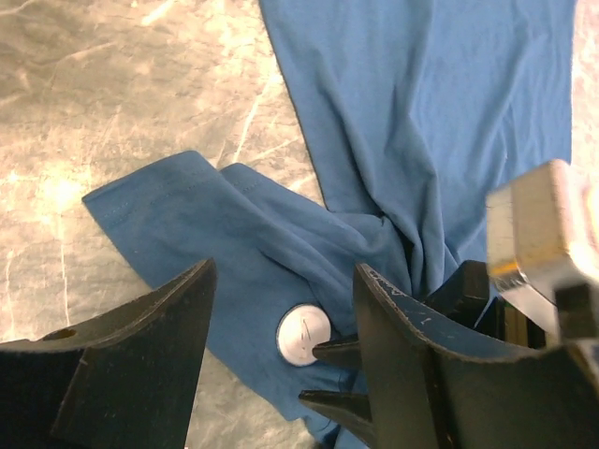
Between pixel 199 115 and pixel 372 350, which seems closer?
pixel 372 350

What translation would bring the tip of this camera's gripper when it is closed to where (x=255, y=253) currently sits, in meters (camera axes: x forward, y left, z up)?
(0.082, 0.021, 0.001)

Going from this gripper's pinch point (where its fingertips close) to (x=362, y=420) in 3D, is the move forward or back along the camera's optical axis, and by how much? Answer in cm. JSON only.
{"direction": "forward", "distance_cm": 2.4}

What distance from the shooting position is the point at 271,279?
0.792ft

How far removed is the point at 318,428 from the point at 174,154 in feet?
0.67

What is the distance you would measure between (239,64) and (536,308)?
0.21 m

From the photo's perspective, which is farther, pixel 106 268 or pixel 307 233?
pixel 307 233

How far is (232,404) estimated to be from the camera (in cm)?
23.2

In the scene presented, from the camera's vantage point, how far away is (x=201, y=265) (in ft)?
0.45

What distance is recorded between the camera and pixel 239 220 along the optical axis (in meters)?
0.21

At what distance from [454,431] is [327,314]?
0.671ft

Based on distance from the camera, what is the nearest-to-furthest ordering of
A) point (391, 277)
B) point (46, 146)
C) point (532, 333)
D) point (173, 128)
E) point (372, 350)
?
point (372, 350) → point (532, 333) → point (46, 146) → point (173, 128) → point (391, 277)

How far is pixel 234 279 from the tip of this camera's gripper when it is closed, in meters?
0.09

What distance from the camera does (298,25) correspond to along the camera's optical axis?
0.843 feet

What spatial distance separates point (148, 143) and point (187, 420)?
151mm

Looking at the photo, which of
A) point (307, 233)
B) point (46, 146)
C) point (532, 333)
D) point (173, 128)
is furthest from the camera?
point (307, 233)

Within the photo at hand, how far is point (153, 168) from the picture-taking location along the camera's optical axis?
195 millimetres

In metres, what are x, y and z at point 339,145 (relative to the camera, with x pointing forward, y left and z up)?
(0.272, -0.030, 0.061)

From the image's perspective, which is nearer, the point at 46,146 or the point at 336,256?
the point at 46,146

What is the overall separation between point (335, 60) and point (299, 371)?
22.8cm

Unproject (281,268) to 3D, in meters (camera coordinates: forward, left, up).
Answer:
(0.241, 0.011, -0.028)

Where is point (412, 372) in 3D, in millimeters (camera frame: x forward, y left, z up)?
(74, -23, -30)

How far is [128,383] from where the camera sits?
0.249 ft

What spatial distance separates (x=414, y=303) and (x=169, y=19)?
21.3cm

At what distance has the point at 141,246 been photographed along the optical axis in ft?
0.66

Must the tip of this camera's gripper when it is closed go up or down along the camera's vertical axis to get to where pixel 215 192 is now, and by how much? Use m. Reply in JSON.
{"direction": "up", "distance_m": 0.037}

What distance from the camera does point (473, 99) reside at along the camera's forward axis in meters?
0.36
